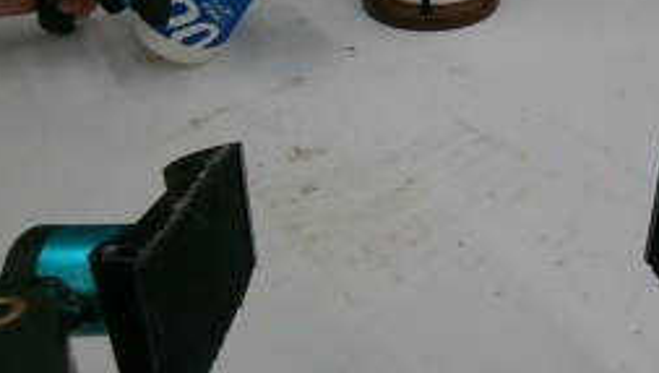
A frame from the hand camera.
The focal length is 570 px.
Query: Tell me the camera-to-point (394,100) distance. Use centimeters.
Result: 34.3cm
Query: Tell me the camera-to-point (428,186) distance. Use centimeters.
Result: 28.2cm
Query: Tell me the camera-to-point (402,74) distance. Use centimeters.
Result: 36.6cm
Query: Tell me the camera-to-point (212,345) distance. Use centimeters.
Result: 9.5cm
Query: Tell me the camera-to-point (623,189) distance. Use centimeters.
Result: 26.3cm
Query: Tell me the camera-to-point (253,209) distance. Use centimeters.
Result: 28.6cm
